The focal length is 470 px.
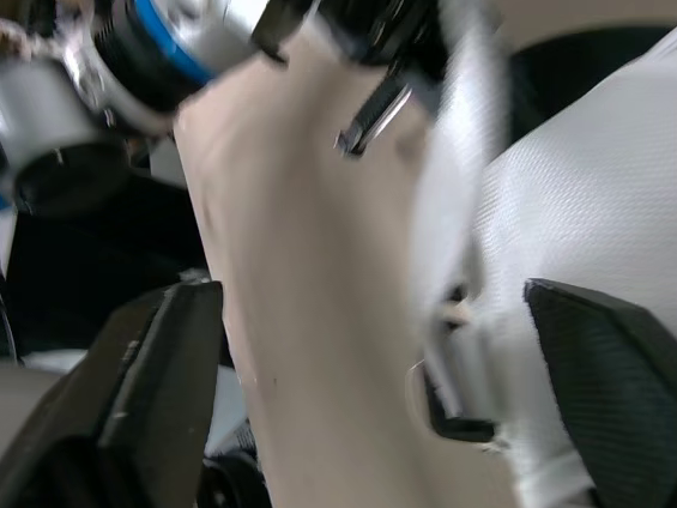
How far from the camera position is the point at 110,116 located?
0.230 metres

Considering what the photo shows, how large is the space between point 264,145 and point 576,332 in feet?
0.777

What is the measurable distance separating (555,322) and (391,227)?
11.6 cm

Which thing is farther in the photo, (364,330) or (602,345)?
(364,330)

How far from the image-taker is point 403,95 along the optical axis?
0.168 meters

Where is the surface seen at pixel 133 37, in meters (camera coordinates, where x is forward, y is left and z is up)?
(0.209, 0.095, 0.100)

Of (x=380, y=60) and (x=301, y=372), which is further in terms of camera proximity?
(x=301, y=372)

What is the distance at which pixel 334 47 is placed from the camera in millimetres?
154

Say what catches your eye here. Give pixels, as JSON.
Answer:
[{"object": "white strap", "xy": [460, 197]}]

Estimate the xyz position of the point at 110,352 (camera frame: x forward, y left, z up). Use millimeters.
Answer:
(64, 32, -14)

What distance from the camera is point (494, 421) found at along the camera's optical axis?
0.388ft

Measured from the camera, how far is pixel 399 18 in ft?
0.469

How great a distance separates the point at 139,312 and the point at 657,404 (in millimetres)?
77

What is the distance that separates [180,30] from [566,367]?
0.202 m

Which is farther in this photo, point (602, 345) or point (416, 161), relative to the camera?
point (416, 161)

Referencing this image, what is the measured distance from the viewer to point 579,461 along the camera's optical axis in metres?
0.092

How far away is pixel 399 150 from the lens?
0.208m

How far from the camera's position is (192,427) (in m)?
0.073
